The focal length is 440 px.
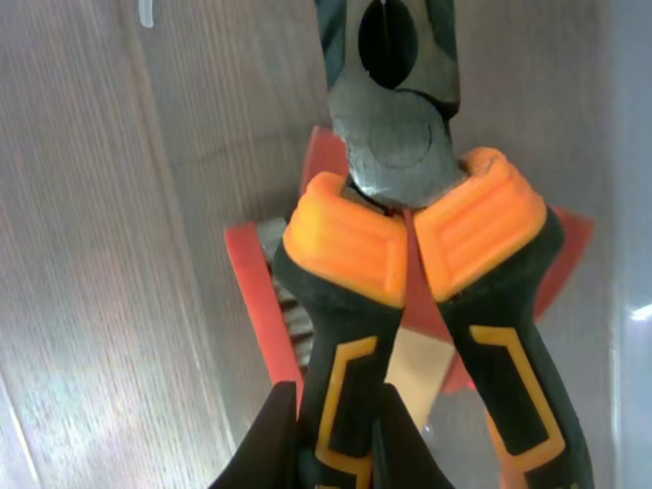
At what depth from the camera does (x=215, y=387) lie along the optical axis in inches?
7.17

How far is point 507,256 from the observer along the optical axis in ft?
0.236

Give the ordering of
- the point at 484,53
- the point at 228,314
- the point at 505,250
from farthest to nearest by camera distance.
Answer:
the point at 228,314 → the point at 484,53 → the point at 505,250

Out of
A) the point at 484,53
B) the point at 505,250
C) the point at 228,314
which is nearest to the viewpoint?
the point at 505,250

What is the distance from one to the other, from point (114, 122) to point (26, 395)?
0.121m

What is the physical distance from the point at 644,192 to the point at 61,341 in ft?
0.769

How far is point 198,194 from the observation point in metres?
0.166

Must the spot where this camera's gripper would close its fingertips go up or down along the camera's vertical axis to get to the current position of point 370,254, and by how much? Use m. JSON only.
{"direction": "up", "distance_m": 0.033}

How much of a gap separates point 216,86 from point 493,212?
0.394 feet

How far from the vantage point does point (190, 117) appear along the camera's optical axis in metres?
0.161

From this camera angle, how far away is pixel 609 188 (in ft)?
0.533

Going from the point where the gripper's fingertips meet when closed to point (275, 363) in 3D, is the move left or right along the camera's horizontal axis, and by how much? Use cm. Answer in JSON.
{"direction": "left", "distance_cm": 1.9}

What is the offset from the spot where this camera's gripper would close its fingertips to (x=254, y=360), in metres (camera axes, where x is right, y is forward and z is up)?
(-0.030, 0.084, -0.013)

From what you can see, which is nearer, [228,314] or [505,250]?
[505,250]

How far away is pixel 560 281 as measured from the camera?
0.555ft

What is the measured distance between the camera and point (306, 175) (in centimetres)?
16.0

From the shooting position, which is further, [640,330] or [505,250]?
[640,330]

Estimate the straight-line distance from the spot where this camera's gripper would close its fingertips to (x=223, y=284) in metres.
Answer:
0.090

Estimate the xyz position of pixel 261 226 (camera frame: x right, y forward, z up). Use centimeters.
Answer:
(-2.3, 16.0, 0.7)

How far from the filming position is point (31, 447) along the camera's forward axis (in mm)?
190

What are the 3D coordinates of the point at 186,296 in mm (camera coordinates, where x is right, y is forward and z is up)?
(-55, 174, -21)

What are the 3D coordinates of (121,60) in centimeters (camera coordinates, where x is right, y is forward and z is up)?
(-7.3, 15.8, 6.6)

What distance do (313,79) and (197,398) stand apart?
0.443ft

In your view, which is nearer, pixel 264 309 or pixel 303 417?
pixel 303 417

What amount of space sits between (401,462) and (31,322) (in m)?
0.175

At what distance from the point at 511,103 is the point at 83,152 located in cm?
15.9

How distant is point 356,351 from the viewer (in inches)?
2.94
